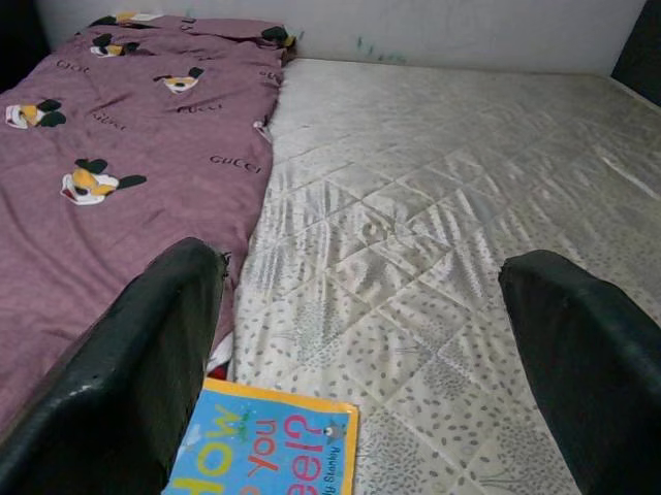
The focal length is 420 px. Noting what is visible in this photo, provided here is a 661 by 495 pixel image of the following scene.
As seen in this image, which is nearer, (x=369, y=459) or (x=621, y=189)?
(x=369, y=459)

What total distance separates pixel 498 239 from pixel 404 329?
26.8 centimetres

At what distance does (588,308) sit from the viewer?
0.071 m

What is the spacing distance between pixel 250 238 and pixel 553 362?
0.597m

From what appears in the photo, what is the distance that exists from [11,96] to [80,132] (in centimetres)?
25.9

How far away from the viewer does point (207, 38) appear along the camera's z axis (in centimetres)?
120.1

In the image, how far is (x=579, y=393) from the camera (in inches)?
2.87

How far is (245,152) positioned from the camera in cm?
80.7

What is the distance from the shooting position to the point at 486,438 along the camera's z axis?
43.8 centimetres

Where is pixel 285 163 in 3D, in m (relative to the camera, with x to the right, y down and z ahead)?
(-0.092, -0.160, 0.830)

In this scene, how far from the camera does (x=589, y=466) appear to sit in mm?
72

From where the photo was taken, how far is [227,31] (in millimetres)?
1220

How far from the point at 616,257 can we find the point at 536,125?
50.3 cm

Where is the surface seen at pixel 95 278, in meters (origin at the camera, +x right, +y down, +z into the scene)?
(-0.303, 0.045, 0.535)

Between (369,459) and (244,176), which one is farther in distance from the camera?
(244,176)

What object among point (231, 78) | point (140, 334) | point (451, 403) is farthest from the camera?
point (231, 78)

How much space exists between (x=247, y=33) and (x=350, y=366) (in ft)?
3.534

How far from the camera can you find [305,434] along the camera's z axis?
0.423 meters

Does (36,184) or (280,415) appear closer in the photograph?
(280,415)

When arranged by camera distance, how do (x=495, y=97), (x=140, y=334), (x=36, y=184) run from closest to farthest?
(x=140, y=334), (x=36, y=184), (x=495, y=97)

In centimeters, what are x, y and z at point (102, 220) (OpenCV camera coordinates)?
(-34.9, -3.6, 63.5)

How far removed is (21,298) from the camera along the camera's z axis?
1.673 feet

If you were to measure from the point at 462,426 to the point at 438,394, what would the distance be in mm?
41
